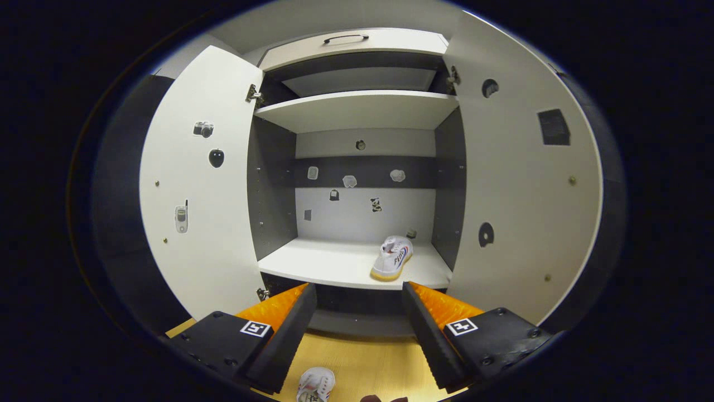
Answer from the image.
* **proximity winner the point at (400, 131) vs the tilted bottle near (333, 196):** tilted bottle not visible
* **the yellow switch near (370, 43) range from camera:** can't see any yellow switch
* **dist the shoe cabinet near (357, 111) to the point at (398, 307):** 666 mm
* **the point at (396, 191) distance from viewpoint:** 591 mm
